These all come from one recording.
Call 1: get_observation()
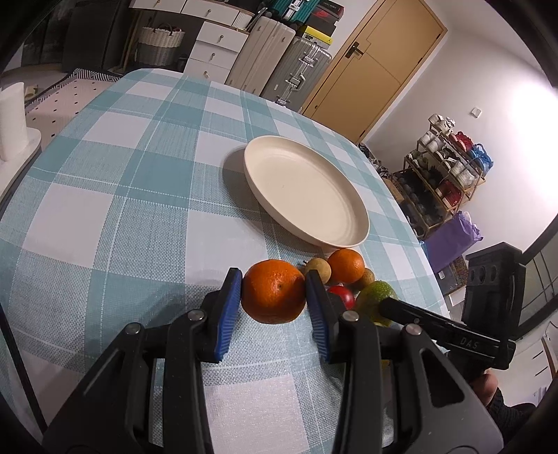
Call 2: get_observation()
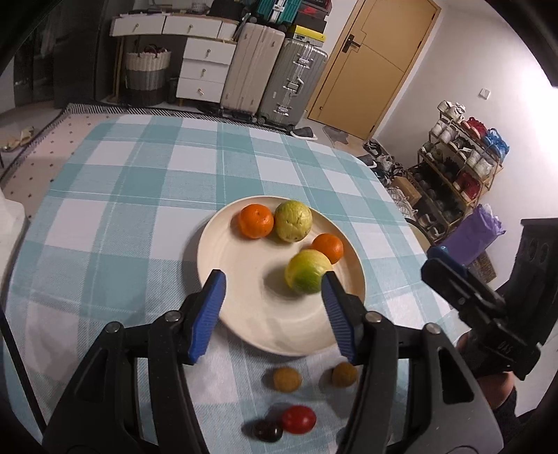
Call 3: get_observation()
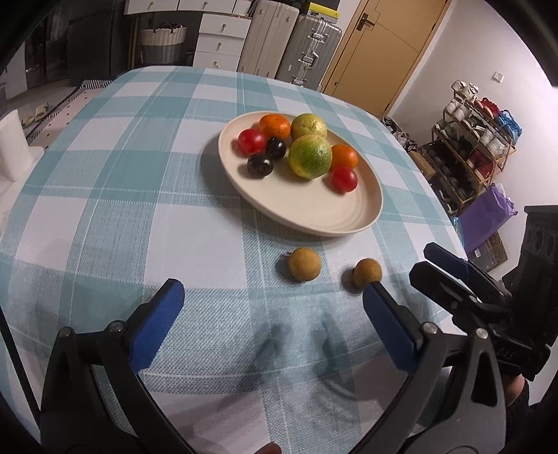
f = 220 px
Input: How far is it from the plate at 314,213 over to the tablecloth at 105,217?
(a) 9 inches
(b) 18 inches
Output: (a) 9 inches
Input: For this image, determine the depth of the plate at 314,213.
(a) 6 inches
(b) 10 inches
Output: (b) 10 inches
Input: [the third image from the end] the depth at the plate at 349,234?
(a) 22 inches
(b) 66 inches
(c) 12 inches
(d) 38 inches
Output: (c) 12 inches
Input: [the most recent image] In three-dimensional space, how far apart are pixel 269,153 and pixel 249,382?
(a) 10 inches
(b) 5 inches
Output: (a) 10 inches
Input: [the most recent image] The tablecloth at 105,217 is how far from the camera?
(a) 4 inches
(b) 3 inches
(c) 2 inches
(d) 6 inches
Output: (d) 6 inches
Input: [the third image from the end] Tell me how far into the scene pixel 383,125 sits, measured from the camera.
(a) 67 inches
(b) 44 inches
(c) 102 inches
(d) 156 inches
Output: (c) 102 inches
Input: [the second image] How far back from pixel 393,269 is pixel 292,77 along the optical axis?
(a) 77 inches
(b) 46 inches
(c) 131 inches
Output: (b) 46 inches
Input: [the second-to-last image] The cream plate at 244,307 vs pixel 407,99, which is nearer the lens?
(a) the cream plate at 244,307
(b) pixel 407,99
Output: (a) the cream plate at 244,307
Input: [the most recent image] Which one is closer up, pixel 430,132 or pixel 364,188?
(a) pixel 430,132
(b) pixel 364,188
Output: (b) pixel 364,188
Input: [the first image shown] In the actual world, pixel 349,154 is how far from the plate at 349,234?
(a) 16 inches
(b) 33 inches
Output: (a) 16 inches
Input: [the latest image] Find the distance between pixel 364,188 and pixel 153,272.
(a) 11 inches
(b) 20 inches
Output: (a) 11 inches
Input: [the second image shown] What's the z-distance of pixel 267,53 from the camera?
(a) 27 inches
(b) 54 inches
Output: (b) 54 inches
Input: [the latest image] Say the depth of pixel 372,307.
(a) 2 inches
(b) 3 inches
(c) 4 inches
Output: (c) 4 inches
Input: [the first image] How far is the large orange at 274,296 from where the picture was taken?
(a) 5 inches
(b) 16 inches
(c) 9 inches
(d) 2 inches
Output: (a) 5 inches
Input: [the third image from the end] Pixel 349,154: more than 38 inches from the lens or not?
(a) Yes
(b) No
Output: (b) No
